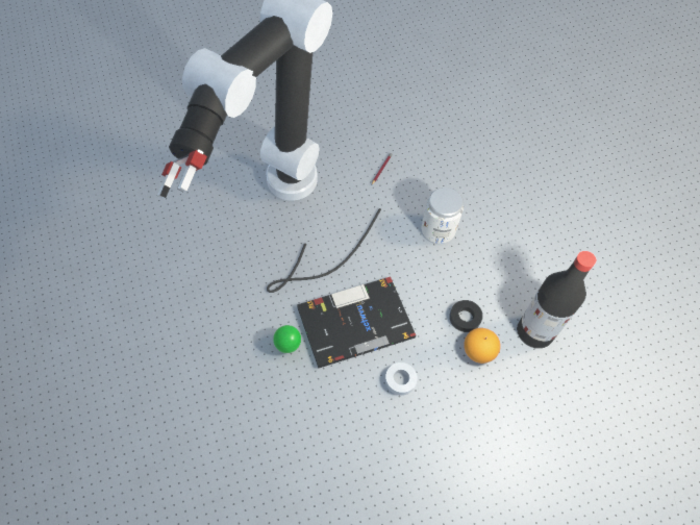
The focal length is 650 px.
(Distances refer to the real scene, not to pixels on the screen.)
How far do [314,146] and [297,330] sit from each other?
40.8 cm

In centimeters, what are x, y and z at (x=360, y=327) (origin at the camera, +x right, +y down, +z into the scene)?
(2.2, 13.4, 133.2)

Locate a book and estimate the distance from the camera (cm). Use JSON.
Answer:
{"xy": [355, 322], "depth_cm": 133.7}

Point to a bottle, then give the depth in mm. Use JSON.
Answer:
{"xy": [555, 303], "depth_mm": 1173}

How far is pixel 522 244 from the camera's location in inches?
57.31

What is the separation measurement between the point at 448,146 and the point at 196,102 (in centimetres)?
69.8

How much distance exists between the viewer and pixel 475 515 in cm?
117.4

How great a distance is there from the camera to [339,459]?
1212 millimetres

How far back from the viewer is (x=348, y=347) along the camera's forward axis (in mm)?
1310

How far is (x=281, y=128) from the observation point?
133.9 cm

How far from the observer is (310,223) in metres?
1.47

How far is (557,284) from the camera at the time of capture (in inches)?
45.64

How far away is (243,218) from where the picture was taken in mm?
1470

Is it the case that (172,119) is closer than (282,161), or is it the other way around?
(282,161)

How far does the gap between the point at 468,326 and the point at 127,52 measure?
1166 millimetres

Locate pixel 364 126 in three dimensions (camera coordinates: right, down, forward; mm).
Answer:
(34, -338, 1611)

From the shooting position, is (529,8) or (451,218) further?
(529,8)

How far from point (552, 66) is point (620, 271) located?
61.0 centimetres
